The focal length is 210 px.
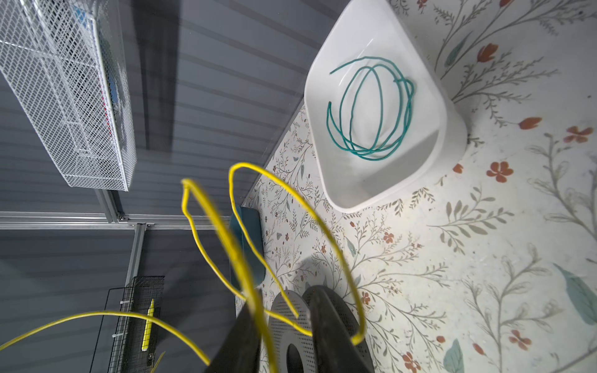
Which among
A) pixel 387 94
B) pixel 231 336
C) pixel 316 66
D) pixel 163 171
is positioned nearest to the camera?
pixel 231 336

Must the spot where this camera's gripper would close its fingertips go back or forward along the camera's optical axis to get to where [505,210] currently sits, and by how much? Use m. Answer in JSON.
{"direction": "forward", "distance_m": 0.081}

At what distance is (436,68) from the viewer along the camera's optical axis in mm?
232

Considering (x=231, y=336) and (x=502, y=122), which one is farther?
(x=502, y=122)

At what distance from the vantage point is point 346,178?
309 mm

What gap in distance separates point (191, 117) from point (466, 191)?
54.9 cm

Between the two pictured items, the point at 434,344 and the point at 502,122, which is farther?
the point at 434,344

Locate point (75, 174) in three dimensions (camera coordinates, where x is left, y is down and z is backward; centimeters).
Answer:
(43.0, -1.5, -42.4)

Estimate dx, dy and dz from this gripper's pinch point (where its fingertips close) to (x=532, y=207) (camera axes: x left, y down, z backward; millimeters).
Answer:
(-191, -32, -68)

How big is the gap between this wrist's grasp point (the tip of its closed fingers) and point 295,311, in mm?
256

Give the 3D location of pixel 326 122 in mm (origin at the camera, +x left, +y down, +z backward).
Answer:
(-61, -88, -330)

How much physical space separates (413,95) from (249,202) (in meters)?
0.635

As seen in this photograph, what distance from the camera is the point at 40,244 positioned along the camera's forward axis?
71.0 cm

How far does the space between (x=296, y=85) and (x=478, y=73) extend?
1.203 feet

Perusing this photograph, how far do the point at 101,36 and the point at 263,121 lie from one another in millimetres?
361

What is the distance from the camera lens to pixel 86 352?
2.090ft

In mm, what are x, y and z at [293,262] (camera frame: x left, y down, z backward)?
(-13, 171, -471)

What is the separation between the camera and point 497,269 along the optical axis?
176mm

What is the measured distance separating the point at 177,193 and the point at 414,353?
795 mm

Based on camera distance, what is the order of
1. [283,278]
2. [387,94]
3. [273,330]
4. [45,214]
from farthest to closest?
[45,214], [283,278], [273,330], [387,94]

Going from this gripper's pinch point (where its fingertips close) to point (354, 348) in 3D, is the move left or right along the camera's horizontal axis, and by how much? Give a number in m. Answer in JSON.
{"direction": "right", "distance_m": 0.021}

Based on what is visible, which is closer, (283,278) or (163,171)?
(283,278)

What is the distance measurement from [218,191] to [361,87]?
663mm

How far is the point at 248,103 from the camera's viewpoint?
1.711 feet

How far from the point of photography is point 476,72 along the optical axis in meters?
0.200

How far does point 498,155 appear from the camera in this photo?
18.2cm

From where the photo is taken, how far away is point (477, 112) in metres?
0.196
